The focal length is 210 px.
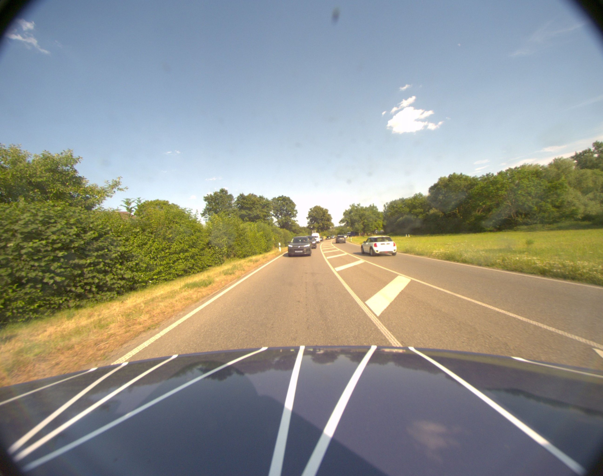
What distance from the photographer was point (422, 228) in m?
76.4

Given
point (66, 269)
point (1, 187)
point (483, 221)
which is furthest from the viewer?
point (483, 221)

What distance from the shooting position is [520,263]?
8.50 metres

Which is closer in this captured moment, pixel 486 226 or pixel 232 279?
pixel 232 279

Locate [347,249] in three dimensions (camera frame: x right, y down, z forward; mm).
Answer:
(5277, 1050, 24923)

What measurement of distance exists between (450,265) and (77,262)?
14.2m

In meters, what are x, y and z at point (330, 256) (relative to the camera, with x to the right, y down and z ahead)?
(2.23, 1.32, 17.12)

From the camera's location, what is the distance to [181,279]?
9.55 metres

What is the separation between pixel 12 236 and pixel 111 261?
70.9 inches

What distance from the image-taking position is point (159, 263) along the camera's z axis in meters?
8.12

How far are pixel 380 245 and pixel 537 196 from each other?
5809cm

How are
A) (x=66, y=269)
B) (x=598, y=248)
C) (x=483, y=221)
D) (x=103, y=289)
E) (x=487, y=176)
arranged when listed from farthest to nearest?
(x=487, y=176)
(x=483, y=221)
(x=598, y=248)
(x=103, y=289)
(x=66, y=269)

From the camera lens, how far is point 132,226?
743 centimetres

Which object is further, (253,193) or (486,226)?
(253,193)

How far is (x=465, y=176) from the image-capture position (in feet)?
228

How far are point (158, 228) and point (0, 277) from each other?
15.6 feet

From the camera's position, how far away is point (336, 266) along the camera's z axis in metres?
11.3

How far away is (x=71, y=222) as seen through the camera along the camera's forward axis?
530 centimetres

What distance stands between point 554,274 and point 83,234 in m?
14.4

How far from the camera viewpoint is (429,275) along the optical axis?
823cm

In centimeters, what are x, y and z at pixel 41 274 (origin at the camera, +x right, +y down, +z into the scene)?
(-570, 75, 462)

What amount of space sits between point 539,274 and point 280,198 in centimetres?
7259
